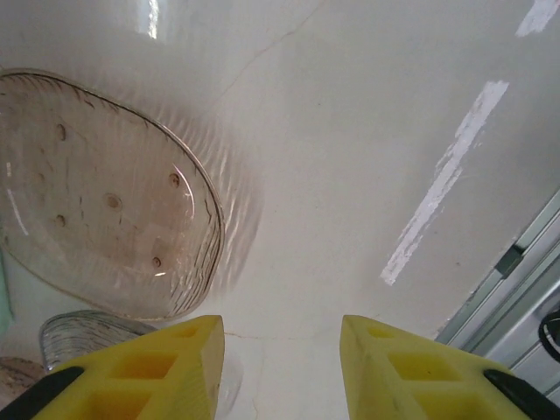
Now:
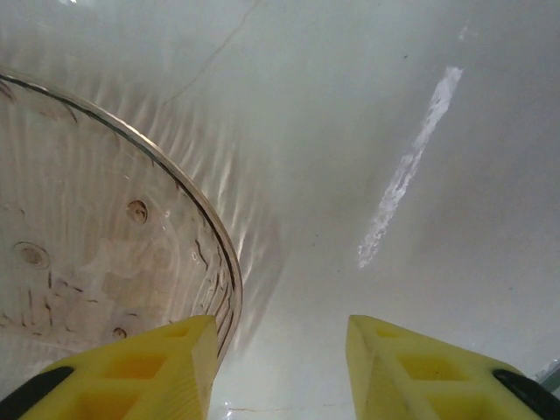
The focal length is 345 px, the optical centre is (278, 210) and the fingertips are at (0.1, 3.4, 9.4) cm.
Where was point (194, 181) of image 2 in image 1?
[205, 167]
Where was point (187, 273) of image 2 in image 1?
[199, 222]
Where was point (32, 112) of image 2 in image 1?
[126, 120]
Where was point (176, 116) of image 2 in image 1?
[199, 127]
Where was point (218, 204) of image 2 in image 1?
[219, 179]
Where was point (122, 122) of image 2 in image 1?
[169, 131]
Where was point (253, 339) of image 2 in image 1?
[240, 276]
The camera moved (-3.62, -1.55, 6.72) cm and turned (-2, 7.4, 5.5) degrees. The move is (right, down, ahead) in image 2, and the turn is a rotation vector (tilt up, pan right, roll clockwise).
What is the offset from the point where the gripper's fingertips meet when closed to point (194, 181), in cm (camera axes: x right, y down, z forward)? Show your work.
In image 1: (205, 167)
Lens distortion: small
Without the rotation = (205, 167) rotated by (2, -7.4, -5.5) degrees = (152, 163)
Shift in x = 152 - 194 = -42 px
Pixels from centre = 152 - 278 = -126 px
Depth = (focal length * move right - pixels from centre * move ahead) / shift = (345 * (-3.62) - (-126) * 6.72) / (-42) = (-1248.9 - (-846.72)) / (-42) = -402.18 / (-42) = 9.6 cm
Right of the camera = (x - centre x) * depth / focal length = (194 - 278) * 9.6 / 345 = -2.3 cm
Down from the camera = (y - centre y) * depth / focal length = (181 - 210) * 9.6 / 345 = -0.8 cm
From the fingertips = (right, down, depth) - fingertips = (-2.3, -0.8, 9.6) - (0.1, 3.4, 9.4) = (-2.4, -4.2, 0.2) cm
Between the fingers? no
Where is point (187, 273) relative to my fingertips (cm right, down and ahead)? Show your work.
In image 1: (199, 222)
Lens distortion: small
Without the rotation = (199, 222) rotated by (2, -7.4, -5.5) degrees = (152, 220)
Shift in y = 220 - 273 = -53 px
Pixels from centre = 220 - 210 = 10 px
Depth = (focal length * move down - pixels from centre * move ahead) / shift = (345 * (-1.55) - 10 * 6.72) / (-53) = (-534.75 - 67.2) / (-53) = -601.95 / (-53) = 11.4 cm
Right of the camera = (x - centre x) * depth / focal length = (187 - 278) * 11.4 / 345 = -3.0 cm
Down from the camera = (y - centre y) * depth / focal length = (273 - 210) * 11.4 / 345 = 2.1 cm
From the fingertips = (right, down, depth) - fingertips = (-3.0, 2.1, 11.4) - (0.1, 3.4, 9.4) = (-3.1, -1.3, 2.0) cm
Between the fingers? no
